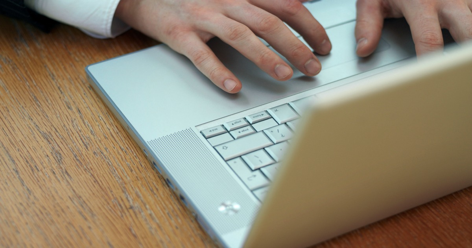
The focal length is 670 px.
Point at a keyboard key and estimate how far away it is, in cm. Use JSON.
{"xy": [243, 145], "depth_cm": 46.2}
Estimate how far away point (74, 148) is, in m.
0.482
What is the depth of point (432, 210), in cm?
45.7
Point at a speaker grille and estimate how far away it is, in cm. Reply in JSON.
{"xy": [203, 179], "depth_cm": 44.3}
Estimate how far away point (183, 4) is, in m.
0.576
